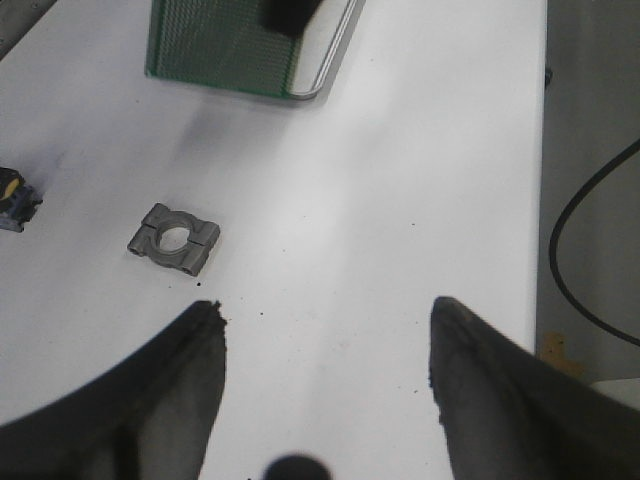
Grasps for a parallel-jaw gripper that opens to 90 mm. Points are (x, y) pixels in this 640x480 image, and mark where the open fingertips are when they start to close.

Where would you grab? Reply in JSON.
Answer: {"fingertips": [[151, 280], [199, 206]]}

